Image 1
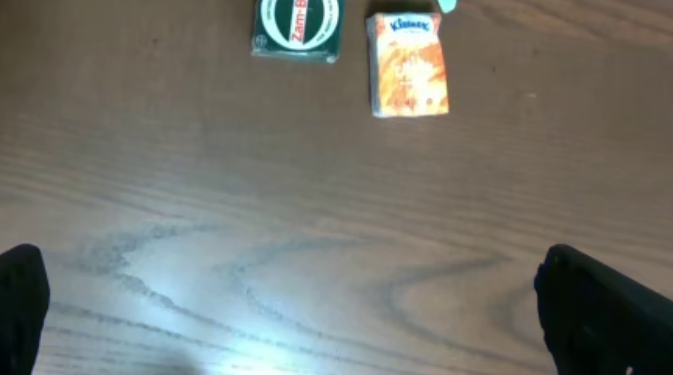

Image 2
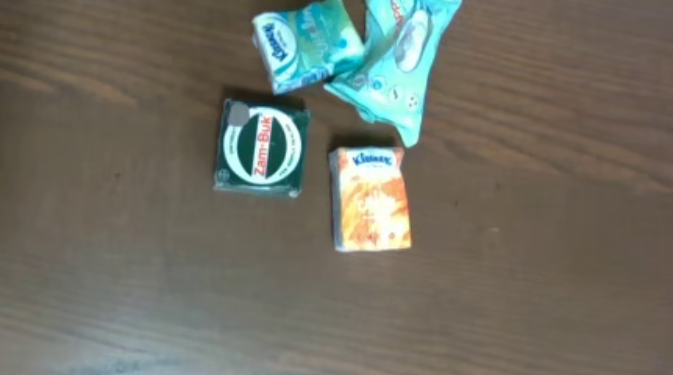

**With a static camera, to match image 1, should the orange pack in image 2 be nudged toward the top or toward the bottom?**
toward the top

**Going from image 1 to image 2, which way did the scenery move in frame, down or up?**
down

